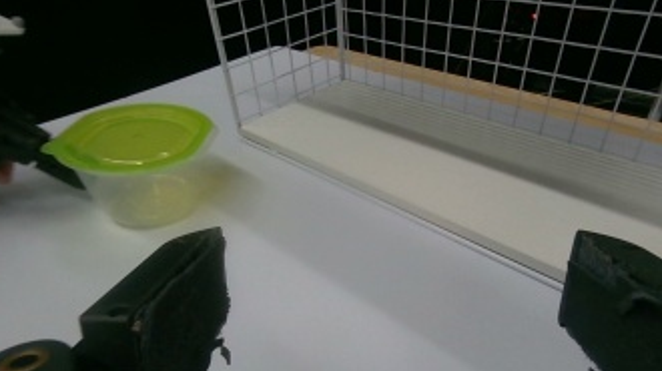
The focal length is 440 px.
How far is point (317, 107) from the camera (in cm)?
45.9
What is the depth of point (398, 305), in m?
0.26
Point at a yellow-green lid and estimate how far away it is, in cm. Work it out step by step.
Pixel: (133, 139)
Edge pixels: (53, 139), (203, 139)
Span in pixels = 203 − 53 = 150 px
Real span ≈ 10.5 cm
Depth = focal length × real span ÷ span in pixels = 440 × 10.5 ÷ 150 = 30.8 cm
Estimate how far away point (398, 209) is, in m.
0.33
